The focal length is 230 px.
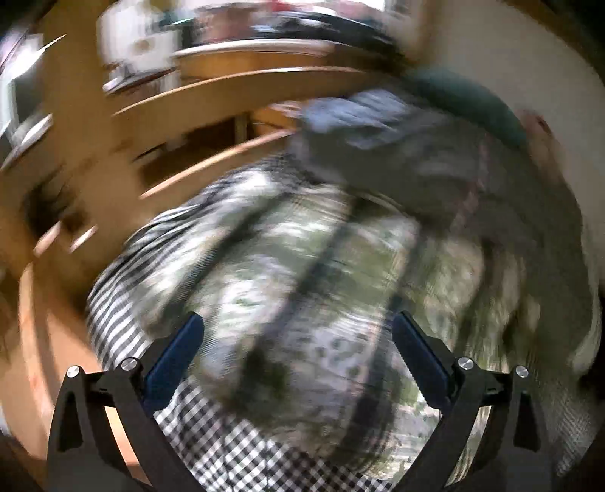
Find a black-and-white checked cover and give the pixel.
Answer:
(212, 427)

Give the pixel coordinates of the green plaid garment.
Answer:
[302,287]

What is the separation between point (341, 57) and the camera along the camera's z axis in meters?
0.54

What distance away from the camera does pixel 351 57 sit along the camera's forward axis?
0.55 meters
